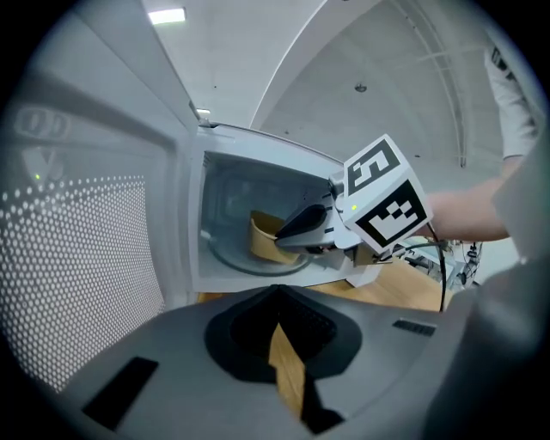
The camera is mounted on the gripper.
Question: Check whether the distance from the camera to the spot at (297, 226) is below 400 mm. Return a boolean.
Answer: true

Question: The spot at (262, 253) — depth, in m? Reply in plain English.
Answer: The range from the camera to the spot at (262, 253) is 0.216 m.

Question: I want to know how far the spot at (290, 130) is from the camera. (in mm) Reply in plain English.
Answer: In camera coordinates, the spot at (290, 130) has a depth of 4260 mm.

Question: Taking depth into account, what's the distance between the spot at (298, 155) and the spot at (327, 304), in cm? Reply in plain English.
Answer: Between the spot at (298, 155) and the spot at (327, 304), the distance is 16.1 cm.

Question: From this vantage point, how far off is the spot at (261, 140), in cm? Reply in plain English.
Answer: In camera coordinates, the spot at (261, 140) has a depth of 13.4 cm.

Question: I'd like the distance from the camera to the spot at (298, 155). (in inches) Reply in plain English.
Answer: The spot at (298, 155) sits 6.1 in from the camera.

